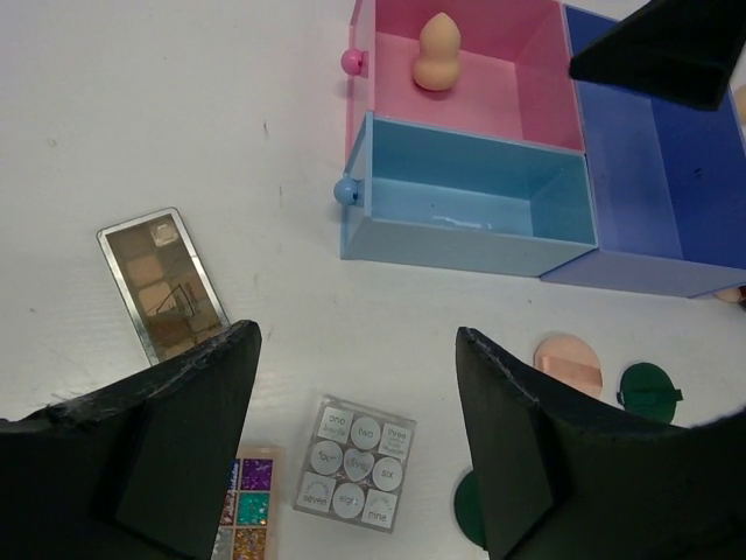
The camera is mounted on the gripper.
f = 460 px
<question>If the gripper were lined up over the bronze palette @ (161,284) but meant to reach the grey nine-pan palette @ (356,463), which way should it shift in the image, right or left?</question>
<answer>right</answer>
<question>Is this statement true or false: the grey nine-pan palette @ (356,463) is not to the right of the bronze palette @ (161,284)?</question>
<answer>false</answer>
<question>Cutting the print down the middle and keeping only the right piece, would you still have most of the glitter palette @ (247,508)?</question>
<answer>no</answer>
